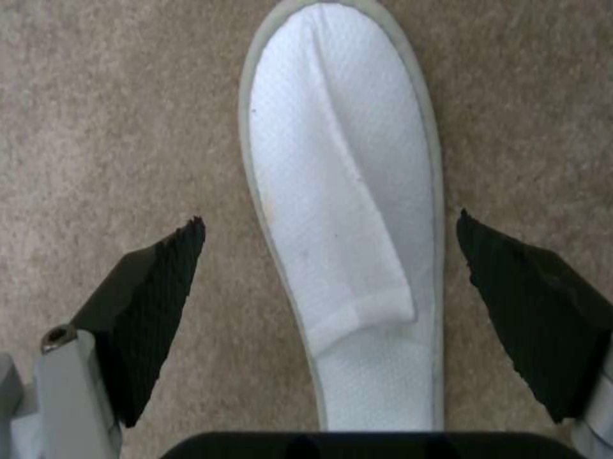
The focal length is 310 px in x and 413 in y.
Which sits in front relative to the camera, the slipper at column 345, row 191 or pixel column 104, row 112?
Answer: slipper at column 345, row 191
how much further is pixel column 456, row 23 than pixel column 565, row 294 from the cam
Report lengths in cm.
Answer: 9.3
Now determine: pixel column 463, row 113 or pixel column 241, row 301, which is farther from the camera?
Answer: pixel column 241, row 301
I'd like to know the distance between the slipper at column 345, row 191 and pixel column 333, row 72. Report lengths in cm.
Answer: 4.7
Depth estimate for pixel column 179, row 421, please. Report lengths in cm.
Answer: 28.0
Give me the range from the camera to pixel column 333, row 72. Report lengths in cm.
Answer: 16.0
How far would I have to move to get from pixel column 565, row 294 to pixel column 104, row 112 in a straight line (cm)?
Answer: 27.0
